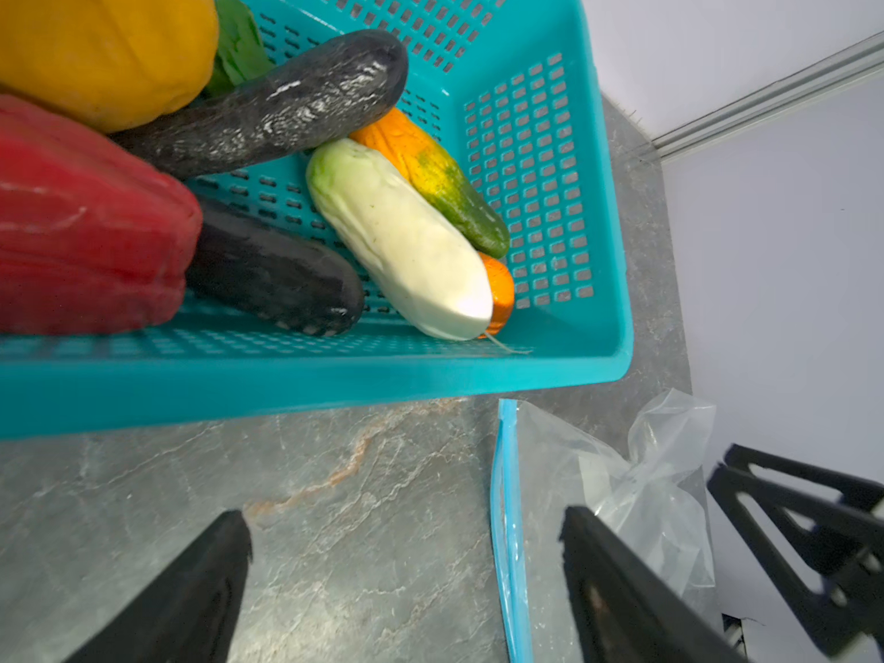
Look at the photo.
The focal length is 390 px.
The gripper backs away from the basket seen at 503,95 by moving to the left.
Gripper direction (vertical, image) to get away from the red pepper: down.
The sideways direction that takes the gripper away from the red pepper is right.
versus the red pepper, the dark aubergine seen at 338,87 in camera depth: farther
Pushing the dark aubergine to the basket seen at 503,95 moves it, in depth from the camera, farther
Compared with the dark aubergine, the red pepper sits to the left in the photo.
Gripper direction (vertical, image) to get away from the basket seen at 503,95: down.
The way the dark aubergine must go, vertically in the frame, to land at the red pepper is down.
